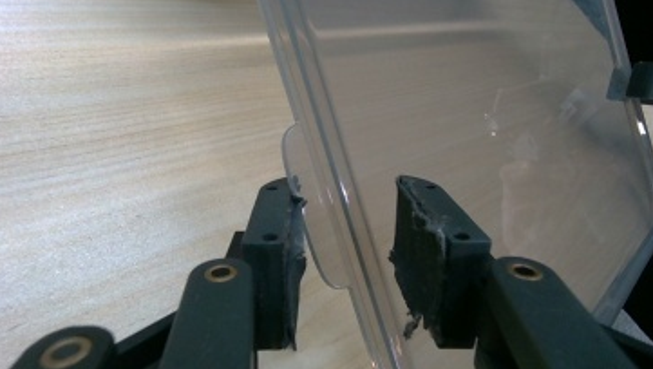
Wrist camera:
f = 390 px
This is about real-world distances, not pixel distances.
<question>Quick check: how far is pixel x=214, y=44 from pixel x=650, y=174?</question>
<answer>~13.1 inches</answer>
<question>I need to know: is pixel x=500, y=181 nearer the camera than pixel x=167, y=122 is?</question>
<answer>No.</answer>
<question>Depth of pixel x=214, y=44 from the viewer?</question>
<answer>It's 6.6 inches away.</answer>
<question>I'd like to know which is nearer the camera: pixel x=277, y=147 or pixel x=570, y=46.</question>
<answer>Pixel x=277, y=147 is closer.</answer>
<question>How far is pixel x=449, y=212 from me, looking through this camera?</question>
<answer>Somewhere near 3.3 inches.</answer>
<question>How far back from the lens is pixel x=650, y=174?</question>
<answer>Maybe 12.0 inches.</answer>
